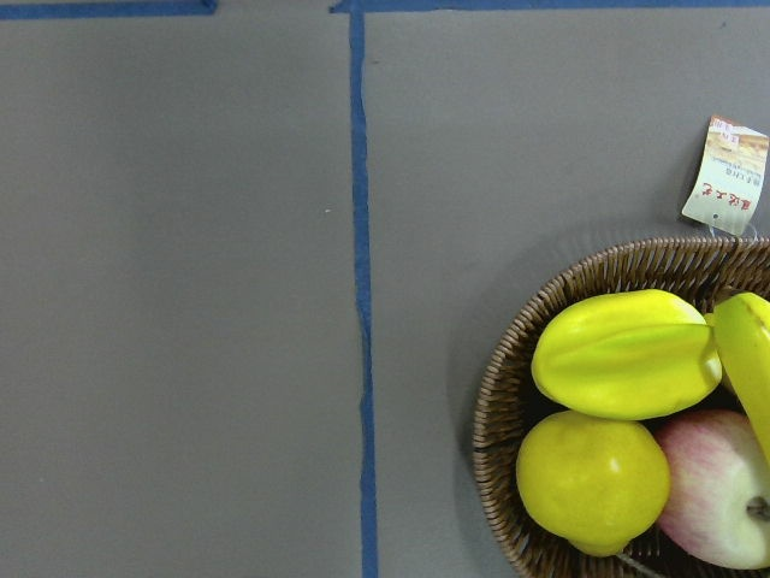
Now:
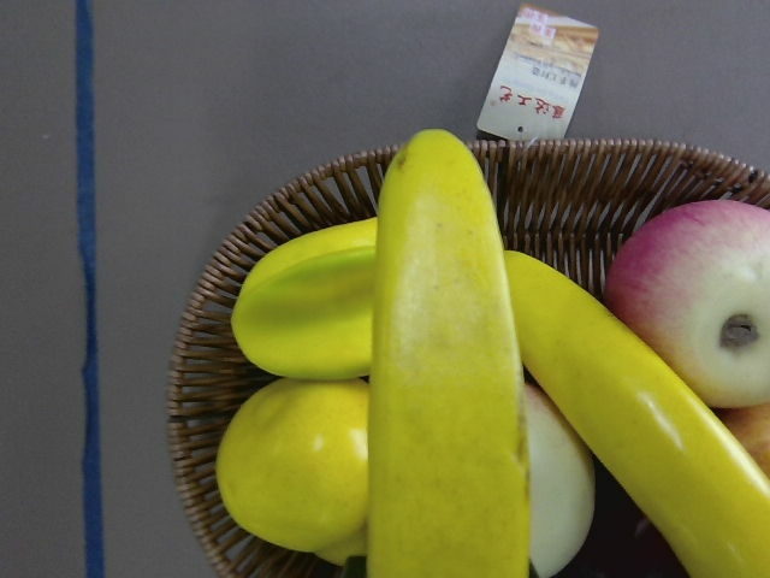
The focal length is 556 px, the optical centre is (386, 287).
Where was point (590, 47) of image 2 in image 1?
[764, 152]
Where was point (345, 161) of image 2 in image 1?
[618, 250]
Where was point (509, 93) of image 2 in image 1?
[710, 189]
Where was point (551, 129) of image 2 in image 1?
[740, 217]
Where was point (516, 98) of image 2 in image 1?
[715, 192]
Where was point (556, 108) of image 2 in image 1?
[744, 202]
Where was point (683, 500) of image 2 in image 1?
out of view
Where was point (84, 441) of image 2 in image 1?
[364, 463]
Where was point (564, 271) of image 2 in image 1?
hidden
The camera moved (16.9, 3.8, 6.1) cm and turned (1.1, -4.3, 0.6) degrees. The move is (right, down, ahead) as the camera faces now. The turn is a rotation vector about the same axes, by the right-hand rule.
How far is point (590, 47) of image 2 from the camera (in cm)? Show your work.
Same point in image 1: (764, 152)
Lens distortion: small
With the camera's turn undone = (764, 152) rotated by (-1.1, 4.3, -0.6) degrees = (825, 152)
Parallax in x = 825 - 590 = 235 px
Pixels from centre = 825 - 386 = 439 px
Depth = (focal length * move right - pixels from centre * move ahead) / parallax = (556 * 16.9 - 439 * 6.1) / 235 = (9396.4 - 2677.9) / 235 = 6718.5 / 235 = 28.6 cm
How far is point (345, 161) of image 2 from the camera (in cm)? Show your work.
Same point in image 1: (618, 250)
Lens distortion: small
With the camera's turn undone = (618, 250) rotated by (-1.1, 4.3, -0.6) degrees = (668, 257)
Parallax in x = 668 - 345 = 323 px
Pixels from centre = 668 - 386 = 282 px
Depth = (focal length * move right - pixels from centre * move ahead) / parallax = (556 * 16.9 - 282 * 6.1) / 323 = (9396.4 - 1720.2) / 323 = 7676.2 / 323 = 23.8 cm
